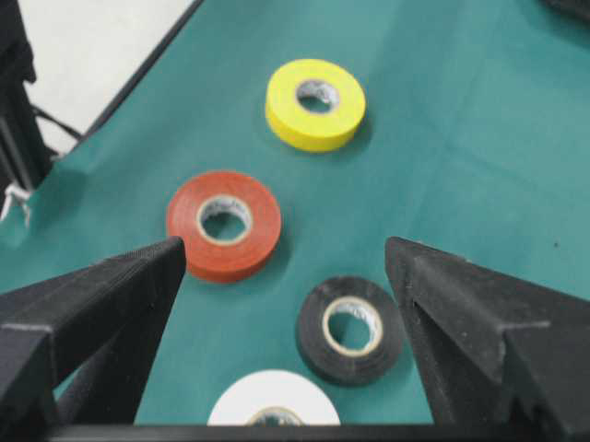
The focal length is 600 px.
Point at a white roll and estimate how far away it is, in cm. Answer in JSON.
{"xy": [273, 405], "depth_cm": 33.1}
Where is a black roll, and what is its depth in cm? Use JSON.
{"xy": [349, 329], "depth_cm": 37.6}
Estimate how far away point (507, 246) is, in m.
0.418
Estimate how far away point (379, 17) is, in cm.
50.5
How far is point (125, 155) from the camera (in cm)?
40.8
